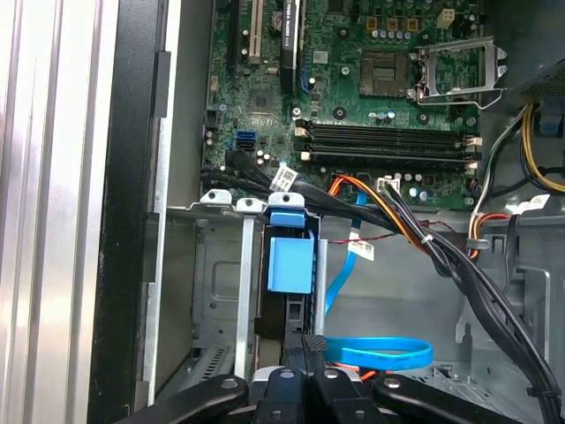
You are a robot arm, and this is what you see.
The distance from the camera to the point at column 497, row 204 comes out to 32 centimetres.
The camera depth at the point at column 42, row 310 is 33 centimetres.
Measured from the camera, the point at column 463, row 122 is 31 centimetres away.
